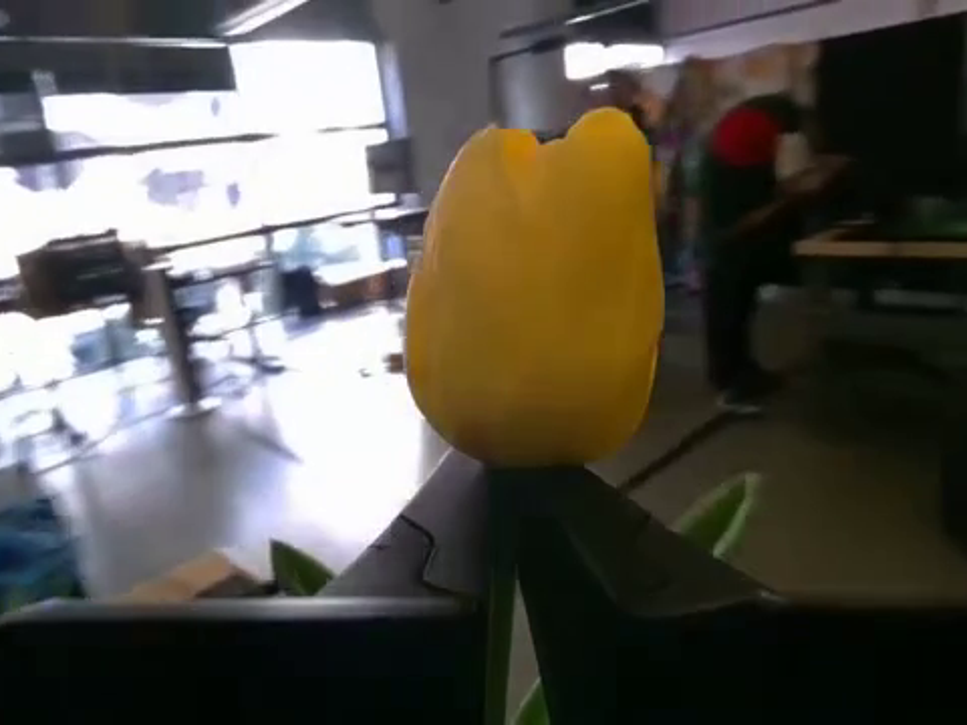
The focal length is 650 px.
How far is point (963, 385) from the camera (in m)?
1.882
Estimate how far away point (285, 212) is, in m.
4.718
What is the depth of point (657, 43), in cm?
421.9
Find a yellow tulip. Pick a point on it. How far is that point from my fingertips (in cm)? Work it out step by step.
Where the fingertips would meet: pixel (515, 466), depth ≈ 10.9 cm
Yellow tulip: pixel (532, 303), depth ≈ 8.3 cm
Forward = object depth − fingertip depth = 8.3 − 10.9 = -2.6 cm
Right of the fingertips ≈ 0.0 cm
Down from the fingertips ≈ -2.5 cm
Distance = √(forward² + right² + down²) = √((-2.6)² + 0.0² + (-2.5)²) = 3.6 cm
